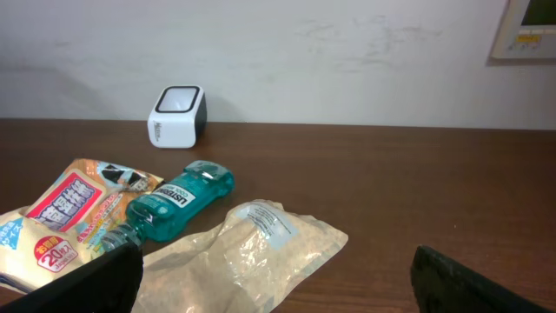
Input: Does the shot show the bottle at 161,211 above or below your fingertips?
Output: above
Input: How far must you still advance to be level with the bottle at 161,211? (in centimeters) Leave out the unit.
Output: 19.4
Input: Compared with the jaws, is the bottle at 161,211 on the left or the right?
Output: left
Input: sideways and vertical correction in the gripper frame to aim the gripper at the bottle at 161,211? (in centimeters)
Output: 13.3 left, 12.2 down
